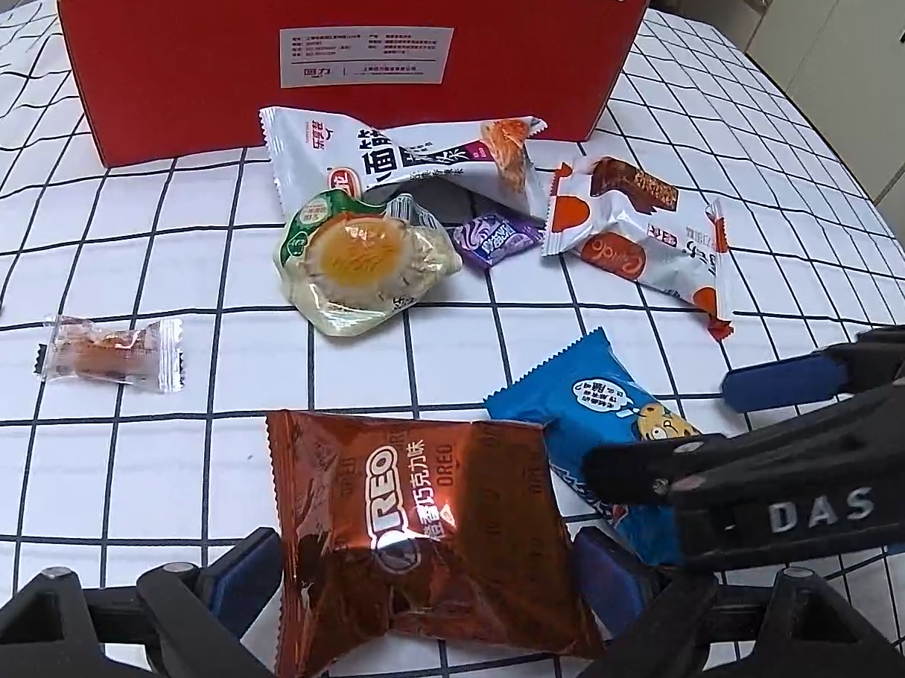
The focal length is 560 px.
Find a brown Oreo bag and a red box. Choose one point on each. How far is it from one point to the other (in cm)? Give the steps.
Brown Oreo bag: pixel (411, 526), depth ≈ 12.8 cm
Red box: pixel (179, 56), depth ≈ 19.7 cm
Gap across the image ≈ 21.4 cm
Depth gap = 19.7 − 12.8 = 6.9 cm
Total distance = √(gap across the image² + depth gap²) = √(21.4² + 6.9²) = 22.5 cm
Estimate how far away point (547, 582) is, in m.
0.13
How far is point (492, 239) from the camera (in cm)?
23.7
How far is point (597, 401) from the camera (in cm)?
18.8
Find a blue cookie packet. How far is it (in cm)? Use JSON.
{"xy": [585, 402], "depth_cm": 18.9}
